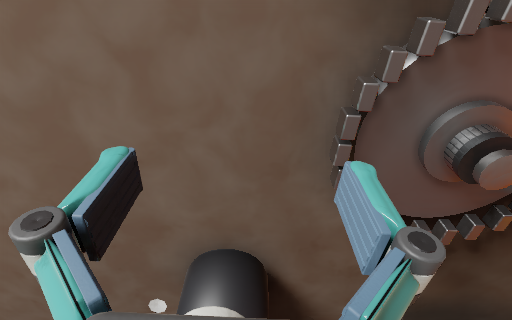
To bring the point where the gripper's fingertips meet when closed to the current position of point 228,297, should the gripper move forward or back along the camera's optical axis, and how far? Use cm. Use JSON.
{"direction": "forward", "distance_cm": 11.3}

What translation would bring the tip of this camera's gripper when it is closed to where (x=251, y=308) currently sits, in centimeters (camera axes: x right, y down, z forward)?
(0.4, 12.6, 11.4)

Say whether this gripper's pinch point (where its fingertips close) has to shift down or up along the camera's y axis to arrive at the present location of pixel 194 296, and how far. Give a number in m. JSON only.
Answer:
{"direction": "down", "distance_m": 0.118}

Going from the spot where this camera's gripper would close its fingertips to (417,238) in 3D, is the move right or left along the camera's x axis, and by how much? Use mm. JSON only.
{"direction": "right", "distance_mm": 60}

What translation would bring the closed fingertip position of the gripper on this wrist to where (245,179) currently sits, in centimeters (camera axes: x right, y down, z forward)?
(-0.2, 1.0, 10.8)

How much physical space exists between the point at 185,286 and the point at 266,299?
0.267 feet

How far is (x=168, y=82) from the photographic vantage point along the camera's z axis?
7.73 inches

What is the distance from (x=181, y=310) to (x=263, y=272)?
88 millimetres

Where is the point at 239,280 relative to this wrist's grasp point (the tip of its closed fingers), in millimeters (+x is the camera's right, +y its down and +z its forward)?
(-8, 108, 130)

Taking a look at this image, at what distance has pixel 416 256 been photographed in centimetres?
8.6

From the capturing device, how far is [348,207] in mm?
123

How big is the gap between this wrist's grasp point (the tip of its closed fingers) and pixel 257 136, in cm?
8.8

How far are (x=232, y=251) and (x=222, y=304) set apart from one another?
58 mm

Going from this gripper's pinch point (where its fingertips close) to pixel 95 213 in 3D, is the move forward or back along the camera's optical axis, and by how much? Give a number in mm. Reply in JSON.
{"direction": "back", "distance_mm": 38}

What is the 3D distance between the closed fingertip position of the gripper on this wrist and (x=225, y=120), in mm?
86

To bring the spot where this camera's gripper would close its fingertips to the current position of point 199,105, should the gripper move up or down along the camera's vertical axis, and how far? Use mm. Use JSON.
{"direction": "up", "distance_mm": 47}

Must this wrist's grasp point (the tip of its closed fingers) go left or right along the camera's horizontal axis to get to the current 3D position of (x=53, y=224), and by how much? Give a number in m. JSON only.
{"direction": "left", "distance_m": 0.055}

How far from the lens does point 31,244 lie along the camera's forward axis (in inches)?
3.25

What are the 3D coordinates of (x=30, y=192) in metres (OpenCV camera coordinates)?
(-0.204, 0.029, 0.253)

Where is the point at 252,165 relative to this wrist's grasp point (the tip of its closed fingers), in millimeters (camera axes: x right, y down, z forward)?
(5, -2, 100)
